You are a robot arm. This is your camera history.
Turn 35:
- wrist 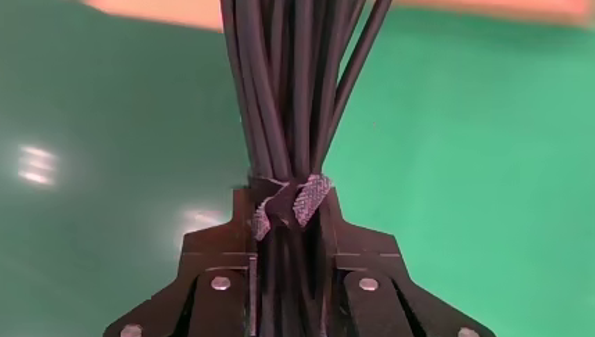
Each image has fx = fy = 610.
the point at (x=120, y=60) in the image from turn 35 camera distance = 475 millimetres
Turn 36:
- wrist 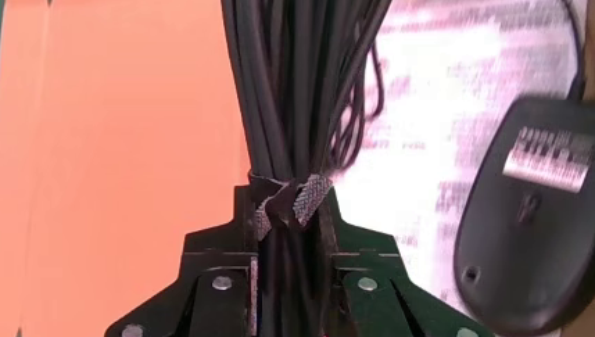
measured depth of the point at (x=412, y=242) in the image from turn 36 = 302 millimetres
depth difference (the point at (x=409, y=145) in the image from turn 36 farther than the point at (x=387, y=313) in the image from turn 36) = 193 millimetres
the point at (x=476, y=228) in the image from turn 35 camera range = 371 millimetres
